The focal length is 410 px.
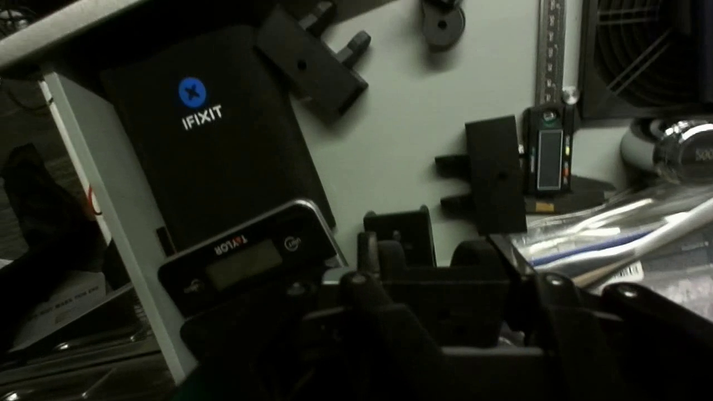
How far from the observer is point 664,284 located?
0.884ft

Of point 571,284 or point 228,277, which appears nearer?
point 571,284

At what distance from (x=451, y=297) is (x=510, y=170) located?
0.162 m

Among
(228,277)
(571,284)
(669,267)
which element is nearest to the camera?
(571,284)

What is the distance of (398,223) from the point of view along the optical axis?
0.287m

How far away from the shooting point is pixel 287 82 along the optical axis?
31.3 centimetres

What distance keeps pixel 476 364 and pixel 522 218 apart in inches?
8.27

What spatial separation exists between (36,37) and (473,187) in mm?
313

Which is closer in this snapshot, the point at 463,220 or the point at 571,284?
the point at 571,284

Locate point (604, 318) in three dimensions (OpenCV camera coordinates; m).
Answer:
(0.069, 0.032, 0.114)

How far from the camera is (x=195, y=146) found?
0.312 metres

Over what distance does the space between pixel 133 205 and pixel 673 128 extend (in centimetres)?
38.5

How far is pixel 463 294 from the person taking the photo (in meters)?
0.143

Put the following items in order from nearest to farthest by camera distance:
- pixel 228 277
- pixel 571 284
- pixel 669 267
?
pixel 571 284, pixel 669 267, pixel 228 277

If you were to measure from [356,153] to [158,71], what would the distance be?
0.518 ft

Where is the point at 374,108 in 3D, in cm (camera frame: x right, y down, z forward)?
(1.2, -7.2, 31.1)

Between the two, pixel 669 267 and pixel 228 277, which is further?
pixel 228 277

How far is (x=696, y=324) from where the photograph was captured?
103mm

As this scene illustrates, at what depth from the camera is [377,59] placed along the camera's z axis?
0.993ft

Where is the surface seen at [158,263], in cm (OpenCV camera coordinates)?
(-16.8, 5.1, 34.3)

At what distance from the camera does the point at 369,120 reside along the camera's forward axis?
314mm

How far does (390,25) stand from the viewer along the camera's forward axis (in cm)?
29.6

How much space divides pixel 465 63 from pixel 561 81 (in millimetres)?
65
